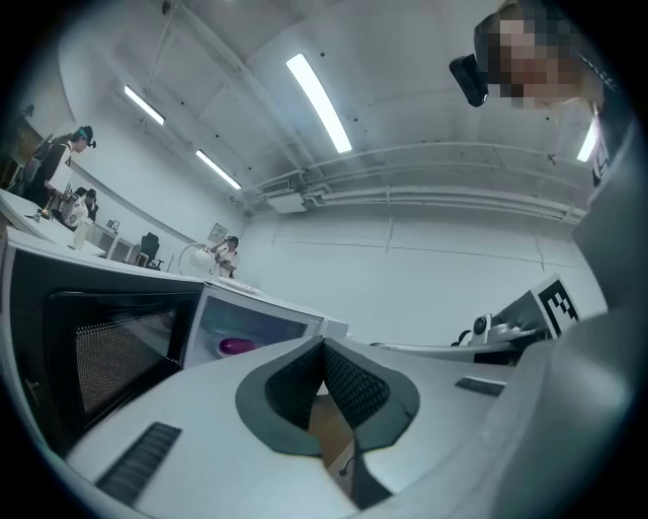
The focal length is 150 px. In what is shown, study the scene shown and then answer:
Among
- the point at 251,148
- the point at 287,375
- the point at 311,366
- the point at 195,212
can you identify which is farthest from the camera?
the point at 195,212

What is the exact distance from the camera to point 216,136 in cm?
227.7

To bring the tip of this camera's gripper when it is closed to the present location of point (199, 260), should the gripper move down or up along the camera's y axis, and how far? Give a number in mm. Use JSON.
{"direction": "up", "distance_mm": 50}

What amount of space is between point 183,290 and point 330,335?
0.369 meters

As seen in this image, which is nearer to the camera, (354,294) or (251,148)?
(354,294)

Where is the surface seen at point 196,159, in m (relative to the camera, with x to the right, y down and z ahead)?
(-3.081, -2.414, 2.652)

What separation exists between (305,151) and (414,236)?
2291 mm

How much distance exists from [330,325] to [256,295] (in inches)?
8.84

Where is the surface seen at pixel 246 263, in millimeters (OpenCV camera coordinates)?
(-2014, 91, 3693)

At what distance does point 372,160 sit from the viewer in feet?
7.517

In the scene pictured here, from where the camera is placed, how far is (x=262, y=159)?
9.144ft

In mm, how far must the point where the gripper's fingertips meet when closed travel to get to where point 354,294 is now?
2147

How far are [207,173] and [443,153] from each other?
16.641ft

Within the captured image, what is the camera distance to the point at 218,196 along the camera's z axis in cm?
359.4

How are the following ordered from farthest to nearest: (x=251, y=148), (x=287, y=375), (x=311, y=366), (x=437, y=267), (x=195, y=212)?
1. (x=195, y=212)
2. (x=251, y=148)
3. (x=437, y=267)
4. (x=311, y=366)
5. (x=287, y=375)

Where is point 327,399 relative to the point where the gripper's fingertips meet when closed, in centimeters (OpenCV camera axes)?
(0.1, 37.7, 26.1)

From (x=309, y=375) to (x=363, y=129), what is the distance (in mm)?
2859

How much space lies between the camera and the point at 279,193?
296.5 cm

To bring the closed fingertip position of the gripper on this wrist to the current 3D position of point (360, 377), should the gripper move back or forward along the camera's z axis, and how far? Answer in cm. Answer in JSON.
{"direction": "back", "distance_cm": 4.6}

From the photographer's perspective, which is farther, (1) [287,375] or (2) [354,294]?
(2) [354,294]

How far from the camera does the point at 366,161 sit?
2.338 m

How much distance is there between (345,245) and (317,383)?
2.549 metres

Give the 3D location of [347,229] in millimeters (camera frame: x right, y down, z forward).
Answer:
(418, -542, 2715)

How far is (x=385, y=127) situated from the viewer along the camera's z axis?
1794 millimetres

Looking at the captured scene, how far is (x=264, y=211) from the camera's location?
167.80 inches

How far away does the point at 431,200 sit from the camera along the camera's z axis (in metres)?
1.792

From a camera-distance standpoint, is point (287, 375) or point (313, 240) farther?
point (313, 240)
